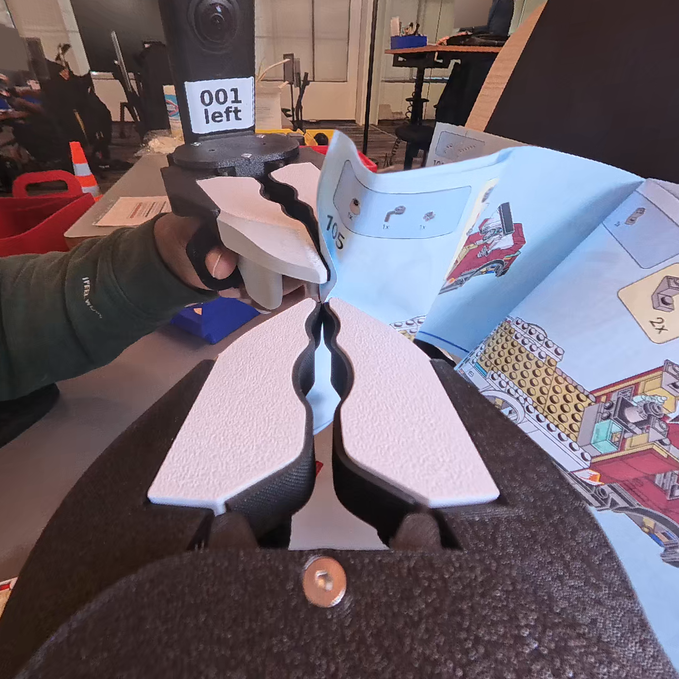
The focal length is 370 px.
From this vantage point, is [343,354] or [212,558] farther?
[343,354]

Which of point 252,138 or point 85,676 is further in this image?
point 252,138

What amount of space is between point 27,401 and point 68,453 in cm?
9.2

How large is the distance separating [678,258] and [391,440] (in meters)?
0.145

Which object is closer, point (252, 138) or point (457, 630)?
point (457, 630)

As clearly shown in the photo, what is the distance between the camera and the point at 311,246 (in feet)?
0.451

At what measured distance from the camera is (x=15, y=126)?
10.785 ft

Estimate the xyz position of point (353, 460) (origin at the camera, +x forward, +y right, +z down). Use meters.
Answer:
(0.072, 0.002, 0.023)

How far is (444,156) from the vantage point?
307 millimetres

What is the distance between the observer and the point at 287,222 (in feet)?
0.473

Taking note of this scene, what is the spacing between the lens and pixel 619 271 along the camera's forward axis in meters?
0.155

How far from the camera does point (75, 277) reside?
308 millimetres

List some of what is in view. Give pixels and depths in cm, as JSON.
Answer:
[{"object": "red tub", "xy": [7, 215], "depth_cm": 97.3}]

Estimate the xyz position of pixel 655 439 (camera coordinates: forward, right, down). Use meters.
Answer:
(0.132, 0.108, 0.034)

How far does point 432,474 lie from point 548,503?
19mm

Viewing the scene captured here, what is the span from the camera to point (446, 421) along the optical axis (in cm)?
8.1

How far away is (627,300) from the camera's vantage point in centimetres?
14.8

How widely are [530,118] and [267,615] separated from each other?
0.990ft
